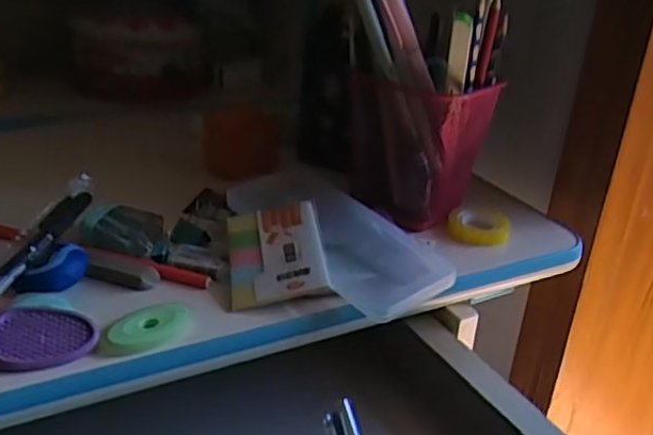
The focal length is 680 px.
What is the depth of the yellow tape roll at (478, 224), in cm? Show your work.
Edges: (447, 225), (511, 228)
Real size ≈ 4.9 cm
Size in pixels = √((511 - 447)² + (228 - 225)²) = 64 px
Distance from the camera = focal length · real size / size in pixels = 680 · 4.9 / 64 = 52.1 cm
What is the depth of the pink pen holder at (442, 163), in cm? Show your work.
Edges: (416, 88), (416, 231)
Real size ≈ 10.8 cm
Size in pixels = 231 - 88 = 143 px
Distance from the camera = focal length · real size / size in pixels = 680 · 10.8 / 143 = 51.4 cm
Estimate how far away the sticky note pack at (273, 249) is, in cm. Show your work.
Edges: (229, 265), (322, 247)
Real size ≈ 5.9 cm
Size in pixels = √((322 - 229)² + (265 - 247)²) = 95 px
Distance from the camera = focal length · real size / size in pixels = 680 · 5.9 / 95 = 42.2 cm
